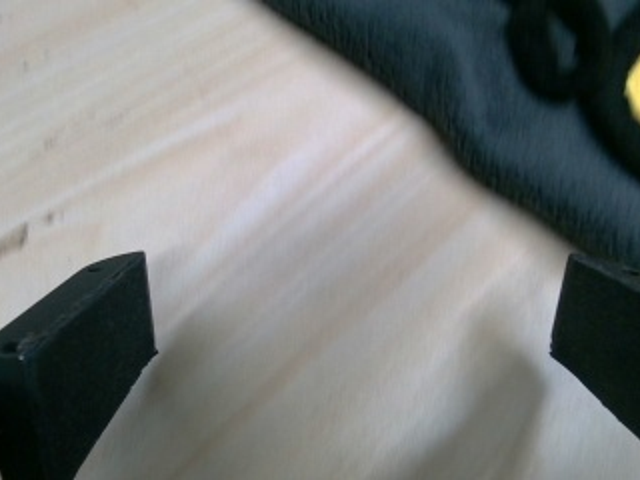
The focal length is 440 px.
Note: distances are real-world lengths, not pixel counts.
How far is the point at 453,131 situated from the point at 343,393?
7.7cm

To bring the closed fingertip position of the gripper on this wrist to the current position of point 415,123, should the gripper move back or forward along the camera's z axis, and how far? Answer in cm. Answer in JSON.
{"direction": "forward", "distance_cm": 1.8}

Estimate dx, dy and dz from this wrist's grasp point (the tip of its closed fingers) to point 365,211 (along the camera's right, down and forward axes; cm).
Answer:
(0.4, -1.5, 0.5)

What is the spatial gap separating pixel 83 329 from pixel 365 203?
0.077 meters

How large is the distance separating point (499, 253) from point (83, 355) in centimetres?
9.8

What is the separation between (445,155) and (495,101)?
21 millimetres

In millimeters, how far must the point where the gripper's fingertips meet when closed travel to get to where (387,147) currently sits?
39

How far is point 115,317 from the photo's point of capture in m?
0.072

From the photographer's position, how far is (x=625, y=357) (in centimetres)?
7.4

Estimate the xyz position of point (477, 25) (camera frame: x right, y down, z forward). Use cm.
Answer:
(5.1, -6.9, 14.0)

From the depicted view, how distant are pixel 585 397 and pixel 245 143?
109mm

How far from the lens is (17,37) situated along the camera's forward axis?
0.143m

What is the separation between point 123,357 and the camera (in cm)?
7.4

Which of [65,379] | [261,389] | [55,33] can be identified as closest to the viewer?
[65,379]

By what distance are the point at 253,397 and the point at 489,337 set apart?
0.190ft

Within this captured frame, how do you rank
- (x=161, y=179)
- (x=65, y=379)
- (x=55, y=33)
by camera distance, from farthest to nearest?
(x=55, y=33), (x=161, y=179), (x=65, y=379)

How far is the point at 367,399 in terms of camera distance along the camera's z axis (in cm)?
9.9

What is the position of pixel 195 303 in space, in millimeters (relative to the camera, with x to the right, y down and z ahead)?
(-31, 16, 107)

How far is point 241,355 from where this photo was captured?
102 mm

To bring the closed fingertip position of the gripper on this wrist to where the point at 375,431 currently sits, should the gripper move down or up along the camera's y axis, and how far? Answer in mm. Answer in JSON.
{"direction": "down", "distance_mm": 35}

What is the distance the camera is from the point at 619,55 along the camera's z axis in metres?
0.127

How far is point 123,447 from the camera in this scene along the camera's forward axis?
9.3cm

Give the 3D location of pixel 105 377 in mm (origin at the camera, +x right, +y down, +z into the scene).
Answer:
(-35, 22, 69)

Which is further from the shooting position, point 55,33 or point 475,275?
point 55,33

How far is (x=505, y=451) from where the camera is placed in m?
0.095

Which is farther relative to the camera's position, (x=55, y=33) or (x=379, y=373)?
(x=55, y=33)

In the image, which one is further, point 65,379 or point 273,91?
point 273,91
